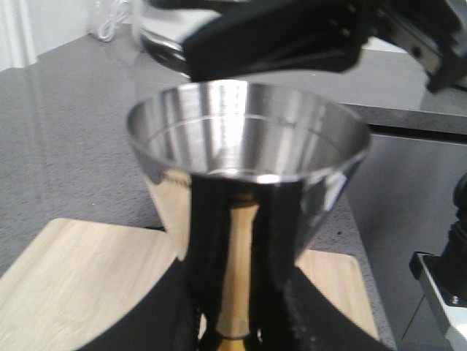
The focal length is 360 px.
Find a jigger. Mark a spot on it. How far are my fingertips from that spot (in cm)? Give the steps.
Where the fingertips would meet: pixel (232, 263), depth ≈ 11.6 cm
Jigger: pixel (246, 162), depth ≈ 10.2 cm
Ahead = object depth − fingertip depth = 10.2 − 11.6 = -1.4 cm
Right of the fingertips ≈ 0.4 cm
Down from the fingertips ≈ -3.2 cm
Distance = √(ahead² + right² + down²) = √((-1.4)² + 0.4² + (-3.2)²) = 3.5 cm
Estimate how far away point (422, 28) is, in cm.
13.0
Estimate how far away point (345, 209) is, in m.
0.421
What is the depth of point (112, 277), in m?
0.281
